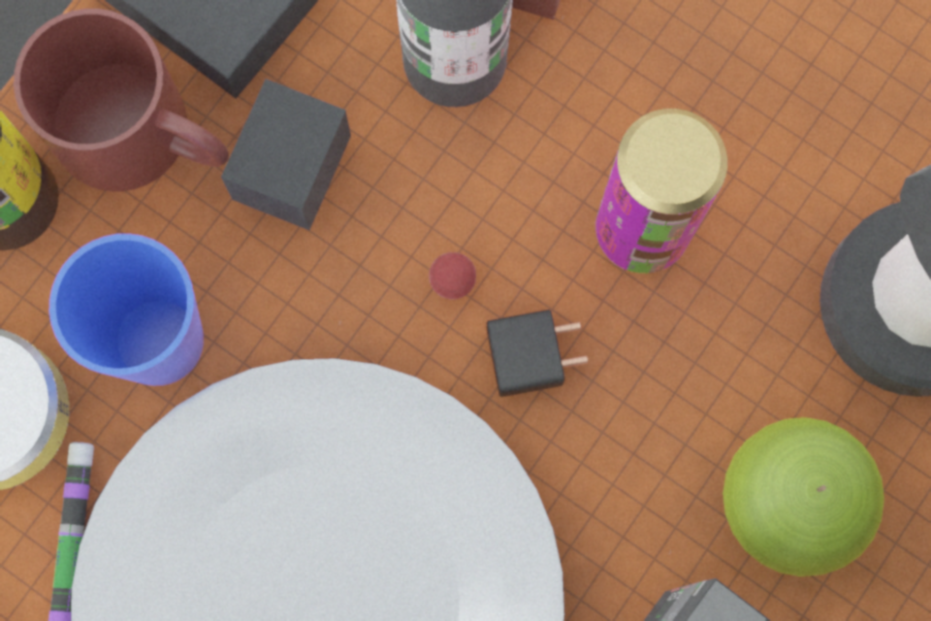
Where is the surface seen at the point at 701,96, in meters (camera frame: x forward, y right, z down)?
(0.916, 0.135, -0.122)

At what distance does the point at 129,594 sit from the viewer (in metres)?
0.845

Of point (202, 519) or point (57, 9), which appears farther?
point (57, 9)

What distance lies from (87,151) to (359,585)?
0.883 ft

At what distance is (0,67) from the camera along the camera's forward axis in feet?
6.175

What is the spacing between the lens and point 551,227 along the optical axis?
900 mm

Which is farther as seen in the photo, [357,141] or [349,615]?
[357,141]

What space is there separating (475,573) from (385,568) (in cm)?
4.8

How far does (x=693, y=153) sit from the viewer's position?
769 millimetres

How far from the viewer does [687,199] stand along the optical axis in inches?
30.11

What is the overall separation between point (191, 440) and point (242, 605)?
92mm

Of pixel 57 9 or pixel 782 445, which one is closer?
pixel 782 445

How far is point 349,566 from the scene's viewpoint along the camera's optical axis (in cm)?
85.7

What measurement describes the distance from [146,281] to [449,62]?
0.653 feet

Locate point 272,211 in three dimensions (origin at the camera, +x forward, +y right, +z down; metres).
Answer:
(0.889, -0.107, -0.055)

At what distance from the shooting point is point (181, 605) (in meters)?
0.853

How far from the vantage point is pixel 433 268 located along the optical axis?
874mm
